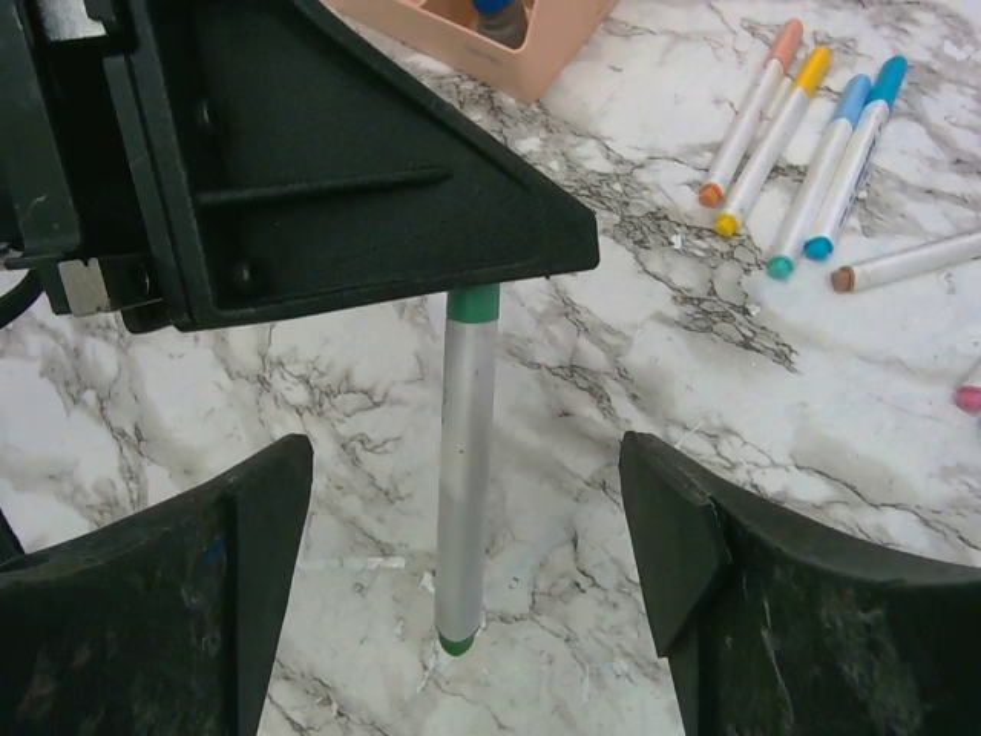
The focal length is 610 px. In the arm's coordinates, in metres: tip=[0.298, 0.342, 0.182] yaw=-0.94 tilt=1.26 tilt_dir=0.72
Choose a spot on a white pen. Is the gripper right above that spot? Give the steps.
White pen: at (791, 114)
Where the gripper would land: (465, 444)
Offset right in the image ≈ 0.139 m
Offset up in the image ≈ 0.207 m
Image right, in the arm's axes = (cos(yaw), sin(yaw)) = (cos(-0.94), sin(-0.94)) = (0.590, -0.808)
Image up, in the arm's axes = (-sin(yaw), cos(yaw)) = (0.808, 0.590)
Move = offset right * image right + offset up * image up = 0.139 * (0.590, -0.808) + 0.207 * (0.808, 0.590) = (0.249, 0.010) m
Goal = tip + move = (0.298, 0.342) + (0.249, 0.010) = (0.547, 0.352) m
Length of the move = sqrt(0.249^2 + 0.010^2) = 0.249 m
Lined up (within 0.02 m)? 0.249 >= 0.02, so no
